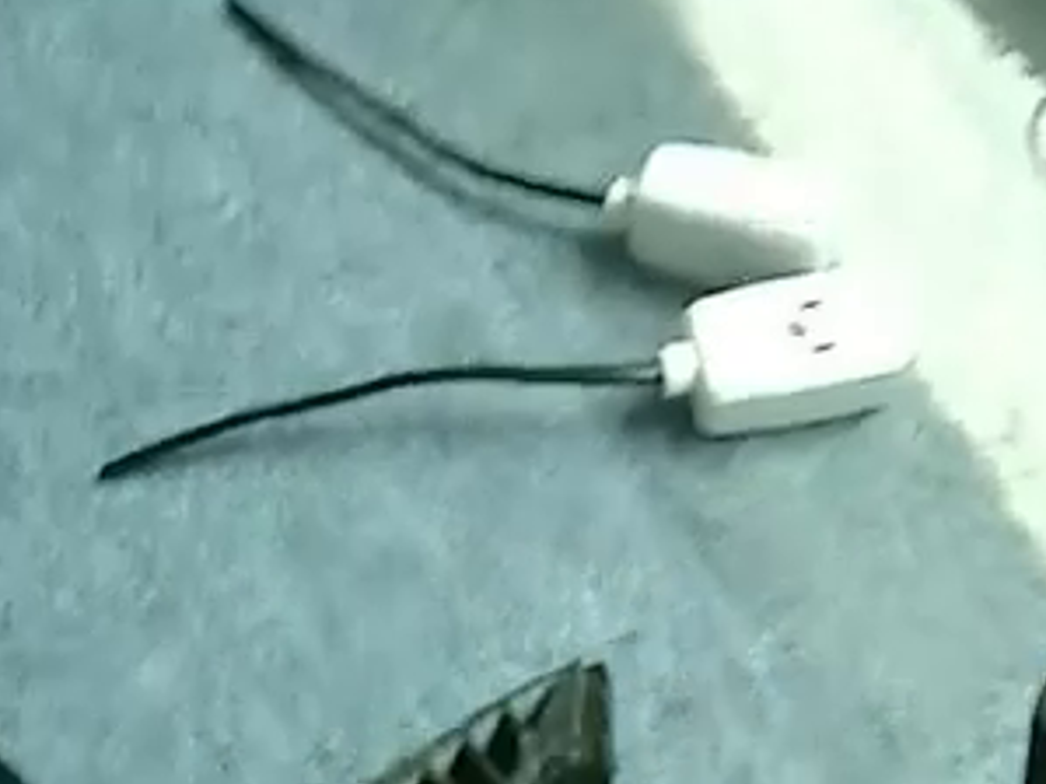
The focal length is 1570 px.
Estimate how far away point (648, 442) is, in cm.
36.2
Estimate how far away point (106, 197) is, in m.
0.383
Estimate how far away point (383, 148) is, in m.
0.392
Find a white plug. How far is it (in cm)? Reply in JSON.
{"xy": [704, 215], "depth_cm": 36.9}
